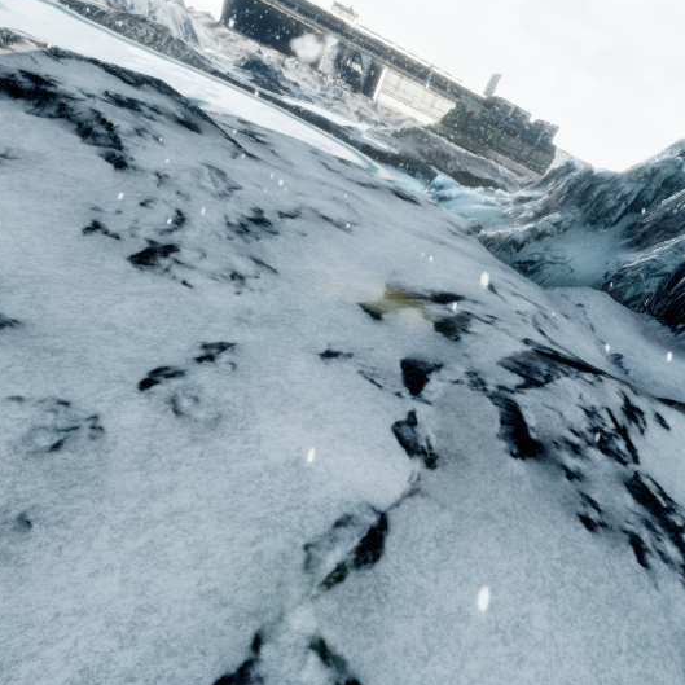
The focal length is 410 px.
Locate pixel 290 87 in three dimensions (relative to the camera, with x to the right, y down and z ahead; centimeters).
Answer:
(-301, -1519, 2603)

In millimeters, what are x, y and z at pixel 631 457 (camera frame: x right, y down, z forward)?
(3158, 1264, 4290)

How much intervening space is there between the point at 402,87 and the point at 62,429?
4362 cm

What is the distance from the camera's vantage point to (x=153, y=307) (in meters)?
3.95

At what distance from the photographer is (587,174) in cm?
1260

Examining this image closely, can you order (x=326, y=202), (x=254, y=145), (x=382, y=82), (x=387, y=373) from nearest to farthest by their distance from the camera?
(x=387, y=373) < (x=326, y=202) < (x=254, y=145) < (x=382, y=82)

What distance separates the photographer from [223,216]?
19.9 ft

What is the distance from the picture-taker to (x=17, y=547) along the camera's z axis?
1.95 metres

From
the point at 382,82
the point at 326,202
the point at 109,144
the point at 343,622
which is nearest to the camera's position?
the point at 343,622

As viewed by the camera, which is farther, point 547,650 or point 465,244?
point 465,244

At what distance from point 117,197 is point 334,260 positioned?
3.08 m

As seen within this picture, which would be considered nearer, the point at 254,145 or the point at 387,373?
the point at 387,373

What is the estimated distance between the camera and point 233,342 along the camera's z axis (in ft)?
12.8

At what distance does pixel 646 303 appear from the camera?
9750 millimetres

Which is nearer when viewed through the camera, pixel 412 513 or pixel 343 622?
pixel 343 622

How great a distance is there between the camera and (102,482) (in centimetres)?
235

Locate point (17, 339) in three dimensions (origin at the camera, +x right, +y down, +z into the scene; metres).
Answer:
(-2.24, -0.01, 3.01)

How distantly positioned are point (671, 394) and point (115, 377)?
8.50 metres

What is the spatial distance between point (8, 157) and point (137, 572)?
5.51m

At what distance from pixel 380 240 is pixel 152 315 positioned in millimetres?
5729

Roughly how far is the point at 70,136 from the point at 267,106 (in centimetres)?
1488

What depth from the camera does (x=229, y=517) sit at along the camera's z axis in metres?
2.44

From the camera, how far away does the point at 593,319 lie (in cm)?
947
